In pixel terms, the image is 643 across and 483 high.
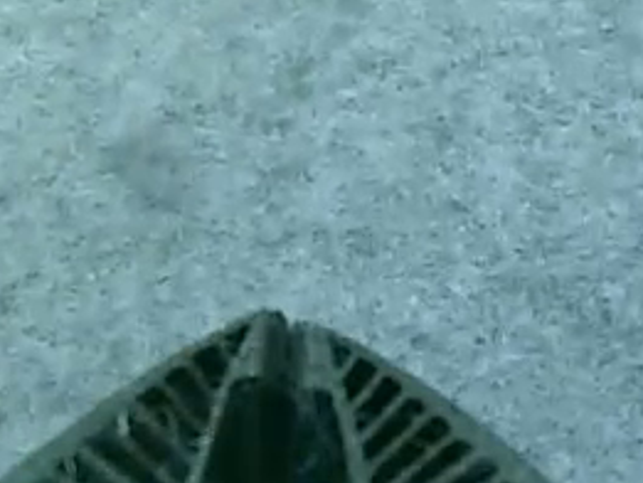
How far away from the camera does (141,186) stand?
0.724 ft

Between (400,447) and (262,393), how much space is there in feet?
0.059

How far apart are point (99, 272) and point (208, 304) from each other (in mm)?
21

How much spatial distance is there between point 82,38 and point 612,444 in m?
0.136

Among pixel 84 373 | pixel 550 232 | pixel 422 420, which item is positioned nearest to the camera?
pixel 422 420

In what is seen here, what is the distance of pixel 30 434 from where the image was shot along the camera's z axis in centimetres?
19.4

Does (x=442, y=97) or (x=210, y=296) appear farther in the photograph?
(x=442, y=97)

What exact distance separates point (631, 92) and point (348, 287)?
83mm

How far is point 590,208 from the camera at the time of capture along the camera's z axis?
0.747 ft

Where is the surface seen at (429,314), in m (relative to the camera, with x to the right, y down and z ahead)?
(0.021, 0.014, 0.212)

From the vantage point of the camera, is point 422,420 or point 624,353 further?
point 624,353

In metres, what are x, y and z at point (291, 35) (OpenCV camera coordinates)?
(-0.007, -0.046, 0.244)

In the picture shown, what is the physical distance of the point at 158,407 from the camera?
0.113m

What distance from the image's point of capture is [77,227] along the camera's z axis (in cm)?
21.4

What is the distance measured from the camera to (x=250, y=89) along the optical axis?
9.26 inches

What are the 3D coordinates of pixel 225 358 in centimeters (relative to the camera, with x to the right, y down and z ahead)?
(-1.0, 1.3, 12.3)

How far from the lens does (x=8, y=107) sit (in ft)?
0.744

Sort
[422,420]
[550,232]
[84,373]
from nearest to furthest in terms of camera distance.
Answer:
[422,420] → [84,373] → [550,232]

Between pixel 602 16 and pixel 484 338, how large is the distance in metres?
0.092

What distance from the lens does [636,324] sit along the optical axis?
0.215 meters

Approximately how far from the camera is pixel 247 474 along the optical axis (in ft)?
0.392

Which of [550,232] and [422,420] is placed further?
[550,232]

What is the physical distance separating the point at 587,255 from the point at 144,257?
87mm
